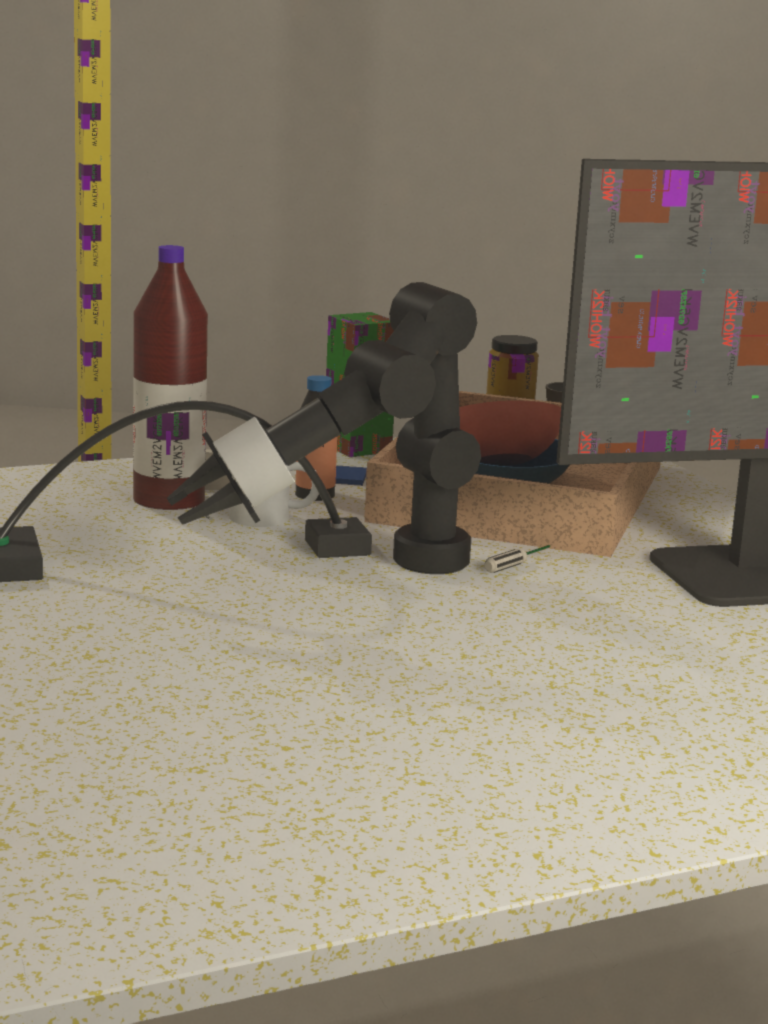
**How far from the camera would you say the surface at x=339, y=349 is?**
2.26 m

**How far from the camera would you say the screwdriver at x=509, y=559 is?**
1.87 m

**How far from the camera would you say the bowl at x=511, y=429 is?**
2.09 m

**How far from the camera would you say the surface at x=377, y=818 is?**
1.31 m

